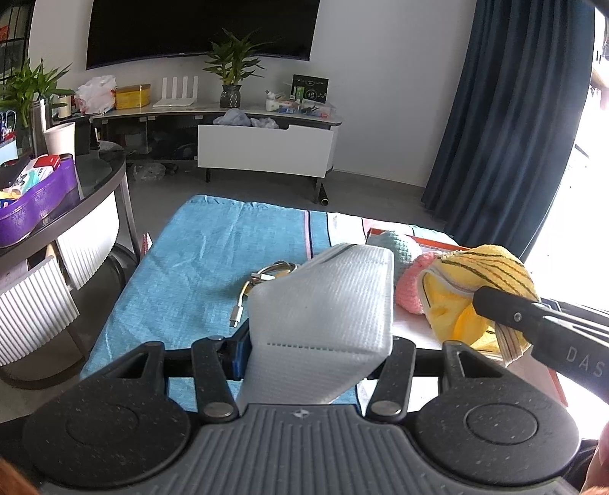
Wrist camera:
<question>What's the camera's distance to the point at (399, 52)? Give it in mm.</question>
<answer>Along the camera's viewing axis, the point at (399, 52) is 1097 mm out.</answer>
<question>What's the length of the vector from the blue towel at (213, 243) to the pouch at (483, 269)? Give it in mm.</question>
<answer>Measured in 3D, the distance from the blue towel at (213, 243) to the pouch at (483, 269) is 332 mm.</answer>
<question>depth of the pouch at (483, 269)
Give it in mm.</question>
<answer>The estimated depth of the pouch at (483, 269) from the camera is 183 mm.</answer>
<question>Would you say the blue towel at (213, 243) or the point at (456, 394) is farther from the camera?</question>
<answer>As for the blue towel at (213, 243) and the point at (456, 394), the farther away is the blue towel at (213, 243).</answer>
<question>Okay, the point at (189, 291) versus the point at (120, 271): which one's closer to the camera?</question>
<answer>For the point at (189, 291) versus the point at (120, 271), closer to the camera is the point at (189, 291).</answer>
